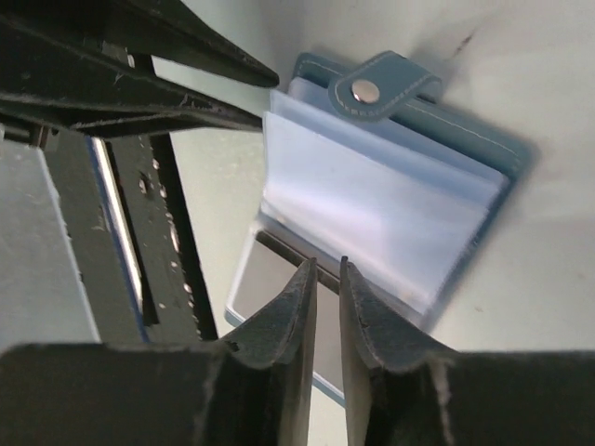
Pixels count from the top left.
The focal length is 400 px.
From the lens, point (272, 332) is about 8 centimeters away.
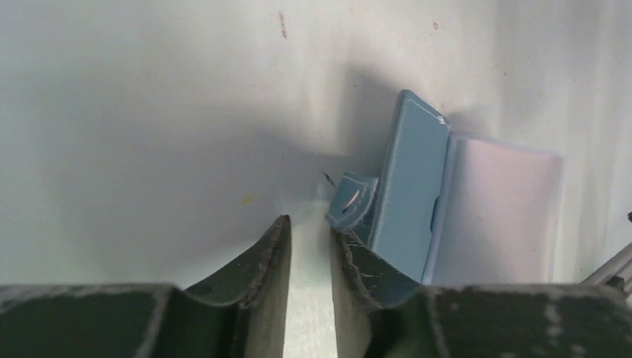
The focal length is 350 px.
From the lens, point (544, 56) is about 29 centimeters away.
